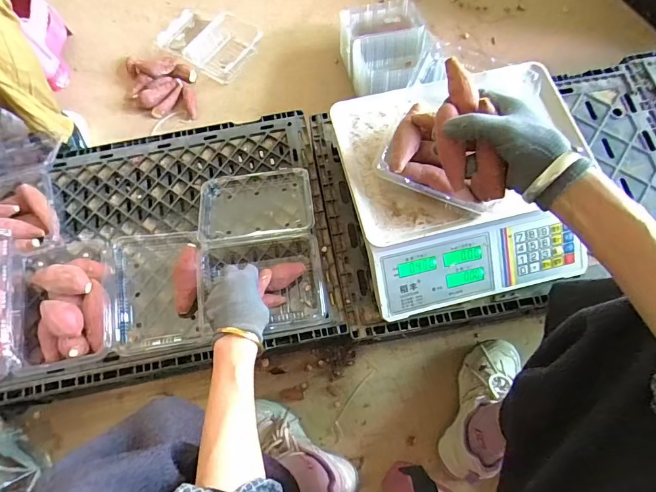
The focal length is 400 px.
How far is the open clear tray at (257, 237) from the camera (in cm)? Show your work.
Opposite edges: (267, 171), (268, 334)
Physical span: about 24.6 cm
Span in the image = sqrt((268 - 267)^2 + (334 - 171)^2) = 163 px
Distance = focal length * physical span / span in the image = 400 * 24.6 / 163 = 60.4 cm
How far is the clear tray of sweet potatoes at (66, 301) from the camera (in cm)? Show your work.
Opposite edges: (58, 244), (58, 369)
Physical span: about 18.1 cm
Span in the image = 369 - 244 = 125 px
Distance = focal length * physical span / span in the image = 400 * 18.1 / 125 = 57.9 cm
